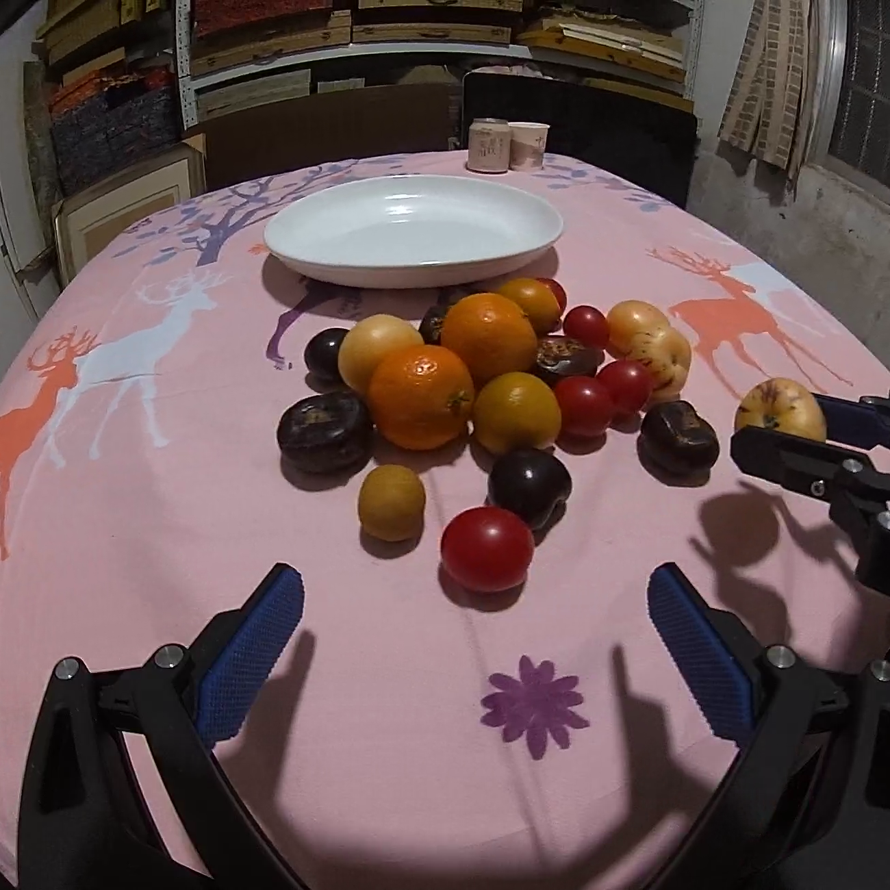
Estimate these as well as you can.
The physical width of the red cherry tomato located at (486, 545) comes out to 3 cm.
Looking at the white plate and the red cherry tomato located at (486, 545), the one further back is the white plate.
